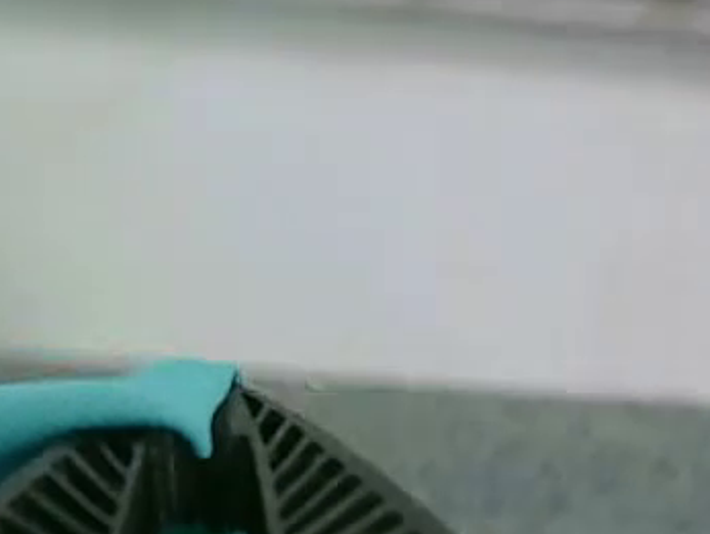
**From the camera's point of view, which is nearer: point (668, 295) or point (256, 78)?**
point (256, 78)

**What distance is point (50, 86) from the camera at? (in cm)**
44.8

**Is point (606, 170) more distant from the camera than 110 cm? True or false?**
False.

